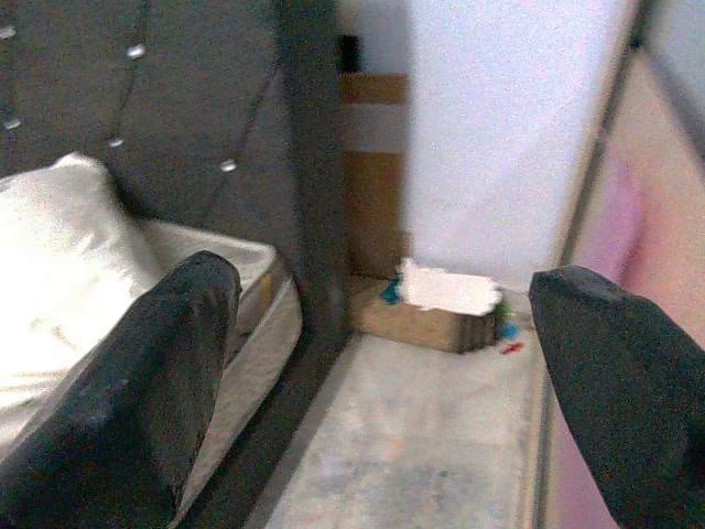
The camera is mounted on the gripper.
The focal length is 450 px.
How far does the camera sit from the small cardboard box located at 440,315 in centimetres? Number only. 110.7
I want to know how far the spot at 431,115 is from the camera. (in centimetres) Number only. 101.4
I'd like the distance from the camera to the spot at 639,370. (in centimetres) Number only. 6.6
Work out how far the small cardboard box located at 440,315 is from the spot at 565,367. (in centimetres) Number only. 103.8
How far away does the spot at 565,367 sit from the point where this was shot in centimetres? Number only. 9.0
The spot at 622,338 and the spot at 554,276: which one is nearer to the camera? spot at 622,338
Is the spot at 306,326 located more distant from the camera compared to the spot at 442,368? No
